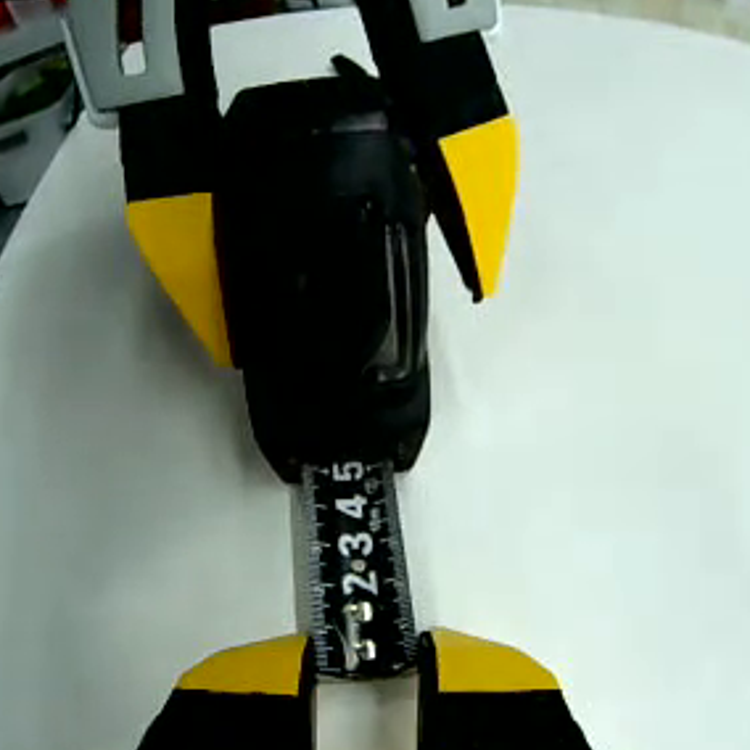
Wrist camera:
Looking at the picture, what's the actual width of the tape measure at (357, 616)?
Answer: 0.024 m
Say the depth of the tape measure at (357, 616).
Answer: 0.117 m
